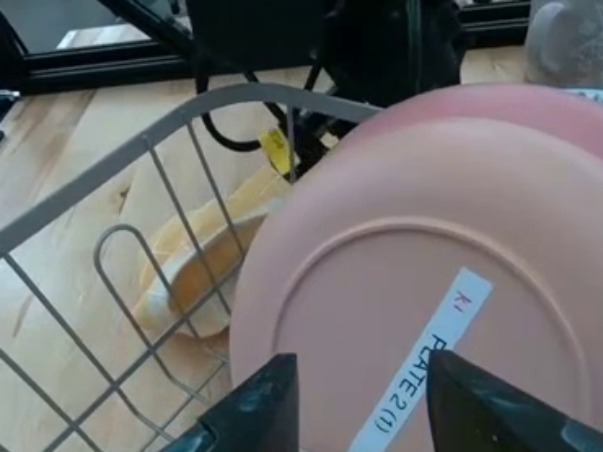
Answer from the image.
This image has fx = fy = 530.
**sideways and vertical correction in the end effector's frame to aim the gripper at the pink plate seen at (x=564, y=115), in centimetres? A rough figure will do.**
right by 8 / up by 5

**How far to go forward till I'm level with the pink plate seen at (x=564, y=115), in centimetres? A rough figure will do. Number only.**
10

